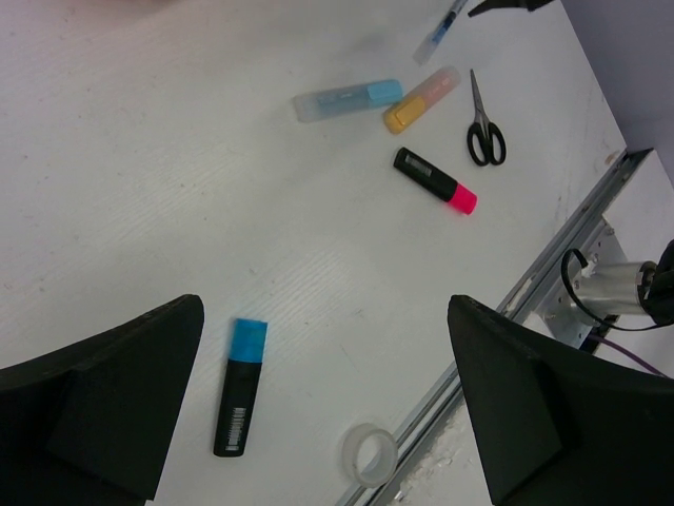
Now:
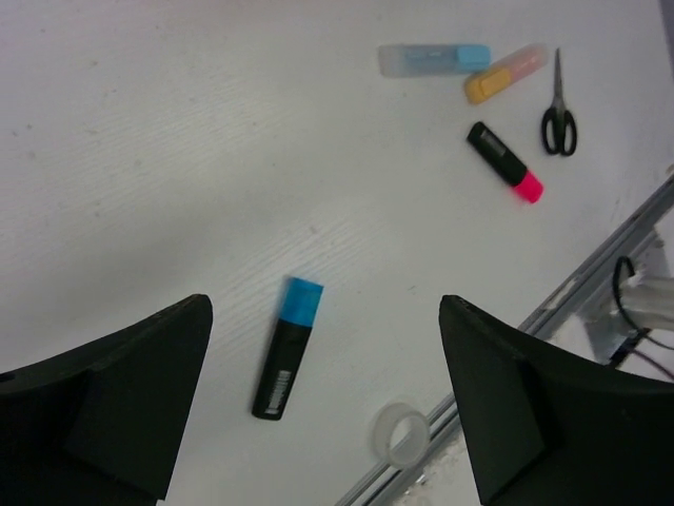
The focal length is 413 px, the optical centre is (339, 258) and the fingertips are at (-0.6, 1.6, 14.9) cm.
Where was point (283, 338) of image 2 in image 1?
[234, 376]
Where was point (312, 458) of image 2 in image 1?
[281, 488]
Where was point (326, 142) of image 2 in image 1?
[254, 190]
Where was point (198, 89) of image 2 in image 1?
[124, 163]
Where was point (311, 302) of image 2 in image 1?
[257, 339]
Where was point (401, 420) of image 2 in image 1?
[364, 440]
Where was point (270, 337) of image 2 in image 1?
[222, 378]
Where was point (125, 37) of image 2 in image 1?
[51, 130]
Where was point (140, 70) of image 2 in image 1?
[68, 156]
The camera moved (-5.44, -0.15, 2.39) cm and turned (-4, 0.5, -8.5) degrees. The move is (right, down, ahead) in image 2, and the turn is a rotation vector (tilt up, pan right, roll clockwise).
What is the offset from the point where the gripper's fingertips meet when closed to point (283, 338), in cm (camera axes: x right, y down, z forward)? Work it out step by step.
In image 1: (234, 376)
Lens distortion: small
Corrected for the turn = (234, 376) rotated by (4, -0.5, 8.5) degrees = (218, 329)
Disparity in x = 218 - 283 = -65 px
Pixels from centre = 218 - 339 = -121 px
Depth = (focal length * move right - pixels from centre * move ahead) / disparity = (413 * (-5.44) - (-121) * 2.39) / (-65) = (-2246.72 - (-289.19)) / (-65) = -1957.53 / (-65) = 30.1 cm
Right of the camera = (x - centre x) * depth / focal length = (283 - 339) * 30.1 / 413 = -4.1 cm
Down from the camera = (y - centre y) * depth / focal length = (338 - 258) * 30.1 / 413 = 5.8 cm
Offset = (right, down, depth) - fingertips = (-4.1, 5.8, 30.1) - (-0.6, 1.6, 14.9) = (-3.5, 4.2, 15.2) cm
Is that point where the fingertips would close? no
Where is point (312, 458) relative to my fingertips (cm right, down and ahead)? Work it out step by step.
In image 1: (281, 488)
Lens distortion: small
Corrected for the turn = (281, 488) rotated by (4, -0.5, 8.5) degrees = (249, 441)
Disparity in x = 249 - 312 = -63 px
Pixels from centre = 249 - 339 = -90 px
Depth = (focal length * move right - pixels from centre * move ahead) / disparity = (413 * (-5.44) - (-90) * 2.39) / (-63) = (-2246.72 - (-215.1)) / (-63) = -2031.62 / (-63) = 32.2 cm
Right of the camera = (x - centre x) * depth / focal length = (312 - 339) * 32.2 / 413 = -2.1 cm
Down from the camera = (y - centre y) * depth / focal length = (458 - 258) * 32.2 / 413 = 15.6 cm
Offset = (right, down, depth) - fingertips = (-2.1, 15.6, 32.2) - (-0.6, 1.6, 14.9) = (-1.5, 14.0, 17.3) cm
Is that point where the fingertips would close? no
